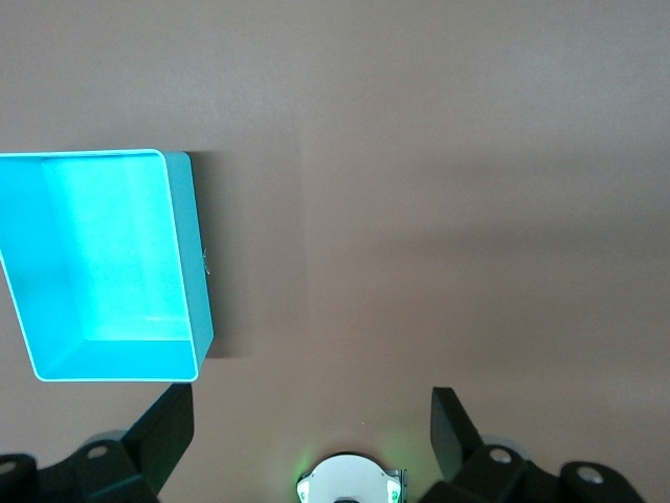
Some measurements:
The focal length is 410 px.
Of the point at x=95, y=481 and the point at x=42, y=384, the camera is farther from the point at x=42, y=384.
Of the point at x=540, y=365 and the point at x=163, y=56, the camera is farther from the point at x=540, y=365.
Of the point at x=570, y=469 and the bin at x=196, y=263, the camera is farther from the bin at x=196, y=263.
